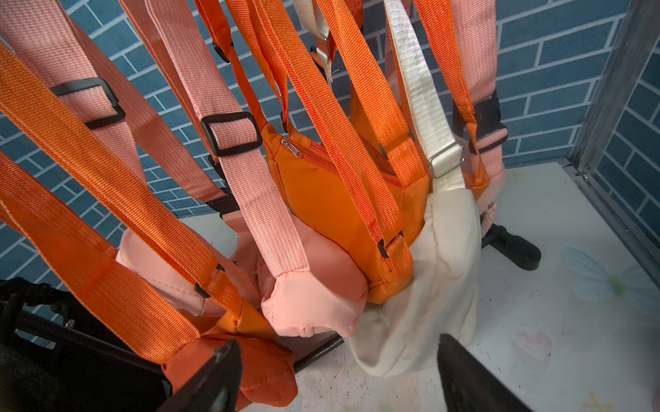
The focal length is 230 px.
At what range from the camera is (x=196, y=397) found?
0.067 metres

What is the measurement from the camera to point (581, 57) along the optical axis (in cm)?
38.4

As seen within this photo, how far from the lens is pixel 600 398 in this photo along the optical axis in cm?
25.0

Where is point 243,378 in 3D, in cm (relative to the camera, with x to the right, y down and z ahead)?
(-6.8, 11.7, 17.5)

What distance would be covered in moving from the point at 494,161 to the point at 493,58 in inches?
3.69

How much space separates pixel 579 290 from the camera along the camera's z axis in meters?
0.321

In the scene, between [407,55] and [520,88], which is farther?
[520,88]

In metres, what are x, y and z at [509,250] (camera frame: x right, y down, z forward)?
(0.288, 0.056, 0.377)

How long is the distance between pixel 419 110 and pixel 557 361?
0.331 metres

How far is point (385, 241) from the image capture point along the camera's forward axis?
179 millimetres

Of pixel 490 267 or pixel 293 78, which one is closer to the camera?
pixel 293 78

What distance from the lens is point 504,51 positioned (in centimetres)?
39.4

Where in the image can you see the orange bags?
(321,185)

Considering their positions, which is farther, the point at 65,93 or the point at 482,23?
the point at 482,23

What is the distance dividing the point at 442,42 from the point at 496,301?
33.0 cm

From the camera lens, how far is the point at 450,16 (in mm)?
188

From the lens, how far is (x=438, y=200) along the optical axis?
20.7cm

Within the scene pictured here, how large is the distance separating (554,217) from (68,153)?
598 millimetres

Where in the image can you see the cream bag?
[428,285]
